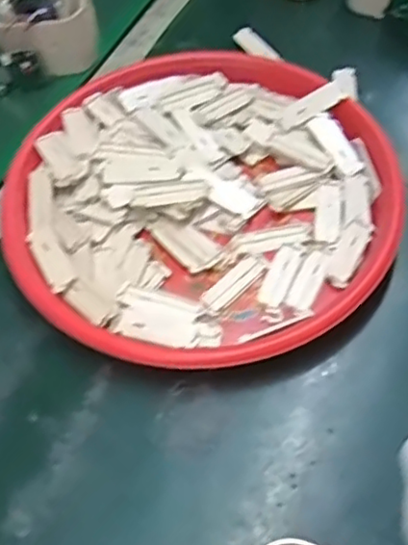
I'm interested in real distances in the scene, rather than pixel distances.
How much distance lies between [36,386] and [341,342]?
0.210 metres

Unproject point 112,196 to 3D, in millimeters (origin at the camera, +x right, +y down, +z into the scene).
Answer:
(-68, -56, 483)

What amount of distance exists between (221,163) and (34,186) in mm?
145

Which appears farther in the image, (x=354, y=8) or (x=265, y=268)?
(x=354, y=8)

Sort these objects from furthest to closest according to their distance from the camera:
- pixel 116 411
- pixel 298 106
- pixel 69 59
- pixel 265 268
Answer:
pixel 69 59
pixel 298 106
pixel 265 268
pixel 116 411

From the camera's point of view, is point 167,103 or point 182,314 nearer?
point 182,314

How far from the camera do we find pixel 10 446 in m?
0.415

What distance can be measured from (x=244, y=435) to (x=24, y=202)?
23.7cm

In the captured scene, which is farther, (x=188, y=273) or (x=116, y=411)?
(x=188, y=273)

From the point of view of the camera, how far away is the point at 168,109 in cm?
53.2

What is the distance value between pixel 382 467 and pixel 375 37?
0.430 metres

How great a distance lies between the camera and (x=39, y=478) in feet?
1.322

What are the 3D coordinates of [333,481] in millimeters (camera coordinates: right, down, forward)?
(80, 129, 387)

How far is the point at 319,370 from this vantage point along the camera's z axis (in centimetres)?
43.1

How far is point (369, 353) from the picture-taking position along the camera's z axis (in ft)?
1.430

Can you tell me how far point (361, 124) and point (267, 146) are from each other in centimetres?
7.7

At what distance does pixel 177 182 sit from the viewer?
483 mm

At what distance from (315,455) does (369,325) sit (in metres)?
0.105

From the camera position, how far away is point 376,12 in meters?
0.610

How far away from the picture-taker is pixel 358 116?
19.79 inches

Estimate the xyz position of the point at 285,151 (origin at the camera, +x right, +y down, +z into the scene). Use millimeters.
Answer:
(66, -97, 509)

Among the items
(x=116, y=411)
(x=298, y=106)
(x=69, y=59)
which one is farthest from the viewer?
(x=69, y=59)

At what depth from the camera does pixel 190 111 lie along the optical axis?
1.752ft
